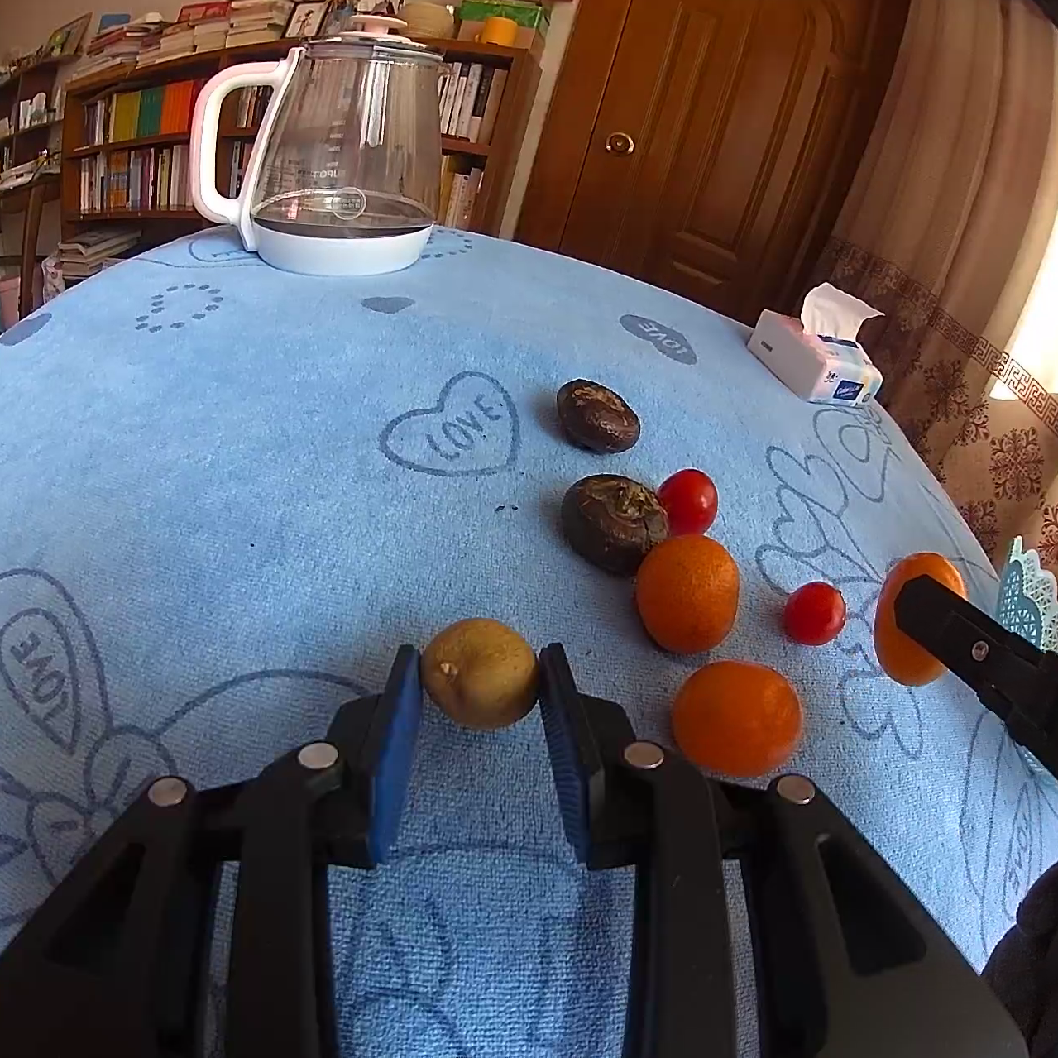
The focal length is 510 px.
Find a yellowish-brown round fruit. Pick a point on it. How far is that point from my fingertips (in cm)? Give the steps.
Where the fingertips would meet: pixel (479, 661), depth ≈ 13.1 cm
Yellowish-brown round fruit: pixel (478, 673), depth ≈ 10.8 cm
Forward = object depth - fingertip depth = 10.8 - 13.1 = -2.3 cm
Right of the fingertips ≈ 0.0 cm
Down from the fingertips ≈ -0.3 cm
Distance = √(forward² + right² + down²) = √((-2.3)² + 0.0² + (-0.3)²) = 2.3 cm
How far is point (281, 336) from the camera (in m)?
0.242
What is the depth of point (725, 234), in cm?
108.5
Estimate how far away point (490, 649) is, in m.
0.111
